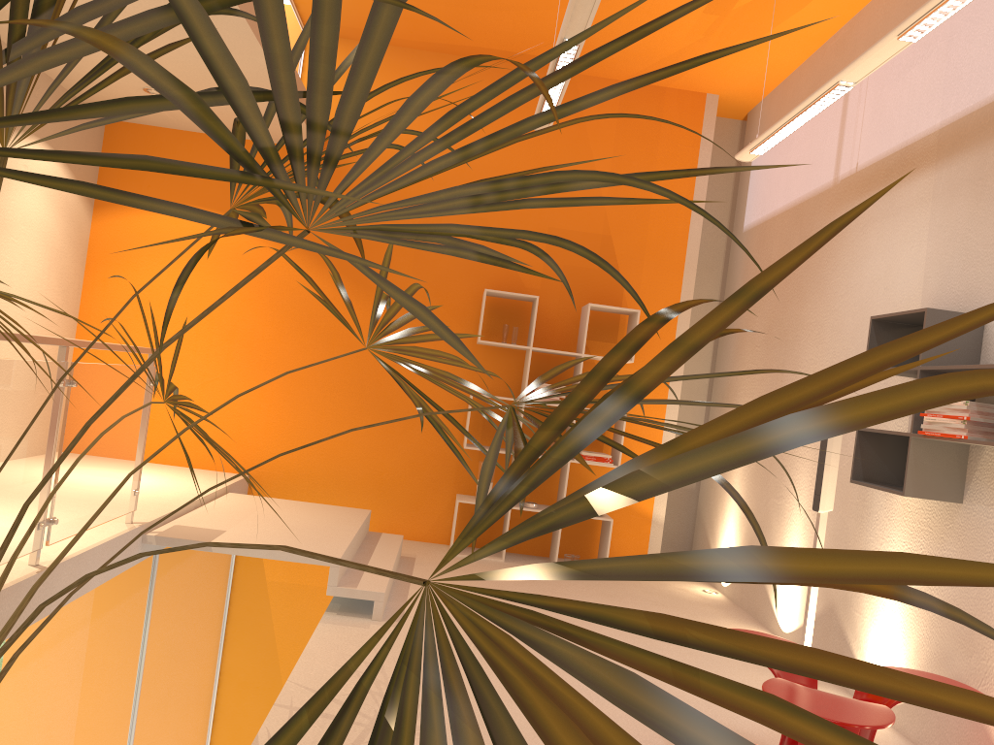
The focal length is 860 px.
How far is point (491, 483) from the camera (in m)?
6.495
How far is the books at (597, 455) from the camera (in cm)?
653.9
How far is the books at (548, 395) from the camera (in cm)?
658.3
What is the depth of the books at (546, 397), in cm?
659.3
